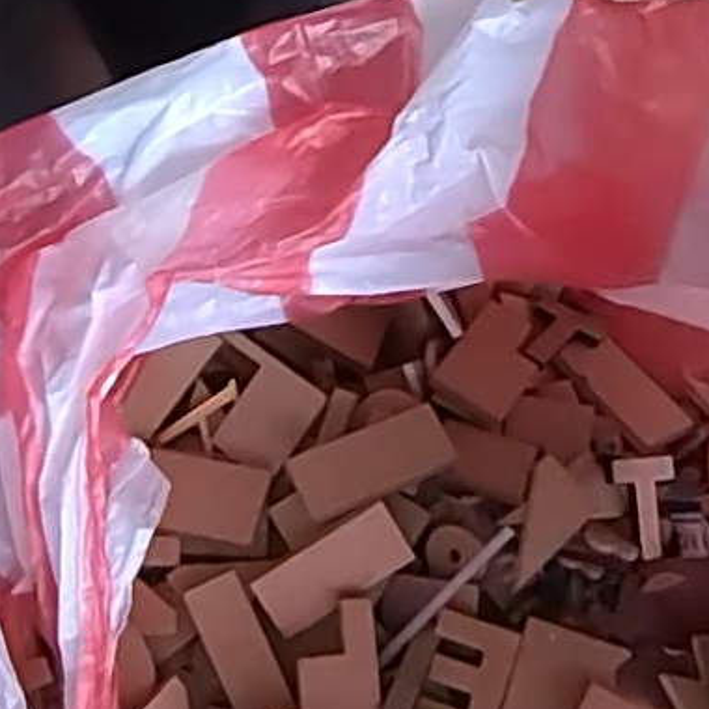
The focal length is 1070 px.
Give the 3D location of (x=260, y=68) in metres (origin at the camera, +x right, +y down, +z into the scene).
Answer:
(-0.021, -0.064, 0.239)

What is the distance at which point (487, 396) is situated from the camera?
289mm

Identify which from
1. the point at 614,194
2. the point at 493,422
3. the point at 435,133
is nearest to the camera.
the point at 435,133

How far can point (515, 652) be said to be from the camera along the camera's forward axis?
0.872 ft

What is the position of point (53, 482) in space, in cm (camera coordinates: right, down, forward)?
(-6.6, 2.8, 23.3)

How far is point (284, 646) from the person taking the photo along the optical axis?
26.8cm

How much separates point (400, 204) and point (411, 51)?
0.041 meters

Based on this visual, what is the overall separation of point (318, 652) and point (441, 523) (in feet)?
0.149

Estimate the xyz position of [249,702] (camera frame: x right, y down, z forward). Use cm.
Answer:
(-2.6, 8.6, 26.3)

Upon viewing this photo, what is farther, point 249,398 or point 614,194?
point 249,398

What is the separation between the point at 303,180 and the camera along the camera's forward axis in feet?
0.754

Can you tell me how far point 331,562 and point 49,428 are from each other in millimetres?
80

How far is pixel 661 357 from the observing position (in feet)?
1.013

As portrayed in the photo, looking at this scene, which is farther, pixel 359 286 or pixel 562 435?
pixel 562 435

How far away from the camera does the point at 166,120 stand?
23.4 cm

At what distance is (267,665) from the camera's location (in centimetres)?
26.5

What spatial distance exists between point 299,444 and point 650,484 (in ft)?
0.299

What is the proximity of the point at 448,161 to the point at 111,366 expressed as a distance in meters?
0.084

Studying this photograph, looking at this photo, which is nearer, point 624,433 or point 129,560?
point 129,560

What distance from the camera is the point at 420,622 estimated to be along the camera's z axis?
271 millimetres

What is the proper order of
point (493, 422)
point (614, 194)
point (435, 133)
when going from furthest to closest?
point (493, 422) → point (614, 194) → point (435, 133)

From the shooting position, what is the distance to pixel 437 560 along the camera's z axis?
10.97 inches

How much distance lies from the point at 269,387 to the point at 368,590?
0.059 m
